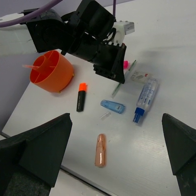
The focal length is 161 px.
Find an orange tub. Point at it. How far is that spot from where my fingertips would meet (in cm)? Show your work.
Where the fingertips would meet: pixel (116, 117), depth ≈ 14.9 cm
Orange tub: pixel (53, 72), depth ≈ 54.4 cm
Ahead = object depth - fingertip depth = 54.4 - 14.9 = 39.5 cm
Right of the fingertips ≈ -23.0 cm
Down from the fingertips ≈ -10.3 cm
Straight-line distance = √(ahead² + right² + down²) = √(39.5² + (-23.0)² + (-10.3)²) = 46.9 cm
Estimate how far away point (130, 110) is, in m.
0.450
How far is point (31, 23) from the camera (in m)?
0.255
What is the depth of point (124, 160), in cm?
39.3
